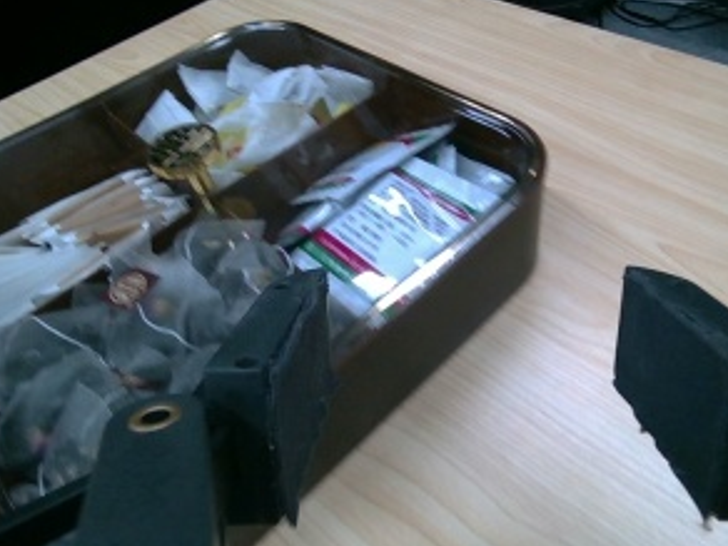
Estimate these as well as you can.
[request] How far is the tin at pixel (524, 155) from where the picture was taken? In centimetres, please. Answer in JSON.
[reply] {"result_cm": 24.9}
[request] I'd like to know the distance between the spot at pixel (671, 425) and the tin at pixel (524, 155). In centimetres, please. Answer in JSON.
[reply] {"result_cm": 19.0}
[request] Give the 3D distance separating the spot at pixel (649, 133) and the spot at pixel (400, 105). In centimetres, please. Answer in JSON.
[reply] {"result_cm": 16.2}
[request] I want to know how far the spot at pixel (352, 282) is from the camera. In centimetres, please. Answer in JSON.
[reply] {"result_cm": 23.1}
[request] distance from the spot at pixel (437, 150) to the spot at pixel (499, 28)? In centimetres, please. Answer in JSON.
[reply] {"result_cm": 23.2}
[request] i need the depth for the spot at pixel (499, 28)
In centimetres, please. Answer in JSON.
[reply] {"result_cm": 44.0}
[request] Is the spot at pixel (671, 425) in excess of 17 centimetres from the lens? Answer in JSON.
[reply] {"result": false}
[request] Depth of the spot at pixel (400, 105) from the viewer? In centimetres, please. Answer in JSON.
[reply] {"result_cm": 31.4}
